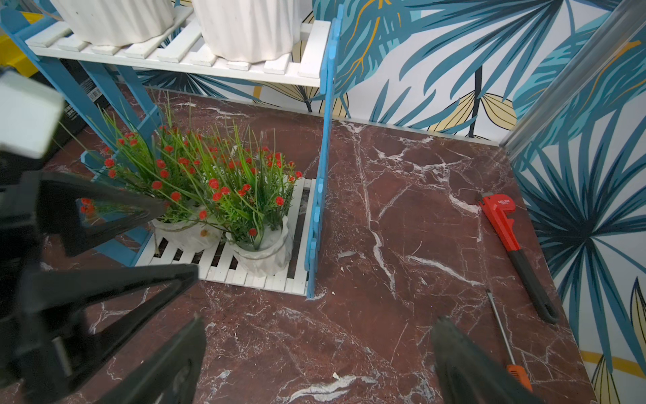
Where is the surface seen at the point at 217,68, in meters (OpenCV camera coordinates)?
(-0.088, -0.107, 0.199)

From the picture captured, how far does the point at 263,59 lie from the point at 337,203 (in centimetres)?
30.2

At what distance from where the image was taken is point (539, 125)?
522 millimetres

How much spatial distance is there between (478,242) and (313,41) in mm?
429

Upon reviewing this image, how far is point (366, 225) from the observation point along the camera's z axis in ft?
1.431

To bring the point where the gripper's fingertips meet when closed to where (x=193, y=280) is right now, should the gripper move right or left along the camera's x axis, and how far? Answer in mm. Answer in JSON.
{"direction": "left", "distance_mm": 92}

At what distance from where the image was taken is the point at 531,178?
0.529 metres

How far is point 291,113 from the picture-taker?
603 millimetres

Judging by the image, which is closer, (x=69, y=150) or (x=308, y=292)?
(x=308, y=292)

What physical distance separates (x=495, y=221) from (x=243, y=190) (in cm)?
46.4

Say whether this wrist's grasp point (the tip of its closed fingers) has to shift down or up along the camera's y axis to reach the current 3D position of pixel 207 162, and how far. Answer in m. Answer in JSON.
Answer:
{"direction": "up", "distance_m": 0.089}

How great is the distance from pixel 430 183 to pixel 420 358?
0.316 metres

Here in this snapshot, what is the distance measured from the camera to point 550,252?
1.490ft

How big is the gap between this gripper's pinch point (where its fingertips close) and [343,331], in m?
0.281

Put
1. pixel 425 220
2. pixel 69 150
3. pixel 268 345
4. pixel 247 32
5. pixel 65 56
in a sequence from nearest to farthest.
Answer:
1. pixel 247 32
2. pixel 65 56
3. pixel 268 345
4. pixel 425 220
5. pixel 69 150

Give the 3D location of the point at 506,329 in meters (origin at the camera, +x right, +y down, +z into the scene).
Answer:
(0.292, 0.187, 0.349)

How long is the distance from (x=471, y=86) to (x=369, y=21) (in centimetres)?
27.0

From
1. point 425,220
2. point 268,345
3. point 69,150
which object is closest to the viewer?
point 268,345

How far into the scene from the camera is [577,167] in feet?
1.409

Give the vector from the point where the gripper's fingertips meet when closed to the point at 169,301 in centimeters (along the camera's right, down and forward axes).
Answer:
(-10.2, 1.4, 6.0)

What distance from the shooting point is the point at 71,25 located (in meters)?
0.197

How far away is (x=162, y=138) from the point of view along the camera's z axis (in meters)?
0.292

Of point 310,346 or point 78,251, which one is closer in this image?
point 78,251

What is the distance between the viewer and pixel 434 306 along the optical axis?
1.190 feet

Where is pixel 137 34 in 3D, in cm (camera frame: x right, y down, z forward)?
(-16.4, -14.1, 20.6)

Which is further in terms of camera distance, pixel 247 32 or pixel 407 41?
pixel 407 41

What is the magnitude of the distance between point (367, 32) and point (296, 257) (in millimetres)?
453
